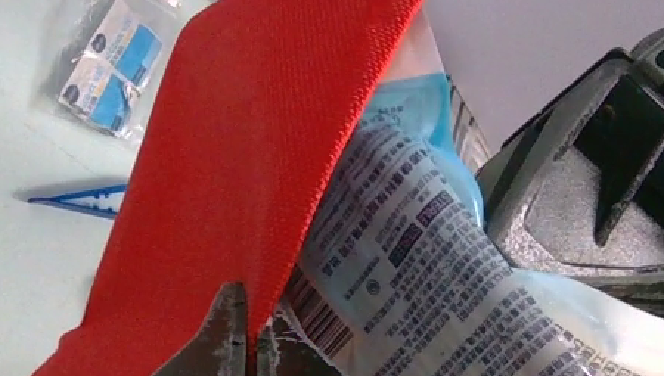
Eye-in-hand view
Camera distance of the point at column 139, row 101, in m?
About 0.446 meters from the camera.

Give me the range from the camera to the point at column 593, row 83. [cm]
It's about 18.1 centimeters away.

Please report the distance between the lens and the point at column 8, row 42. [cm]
I'd estimate 37.5 centimeters.

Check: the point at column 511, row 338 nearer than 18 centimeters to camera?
Yes

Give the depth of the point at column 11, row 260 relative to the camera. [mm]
It's 348 millimeters away.

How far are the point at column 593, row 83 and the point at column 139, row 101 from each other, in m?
About 0.338 meters, straight-line.

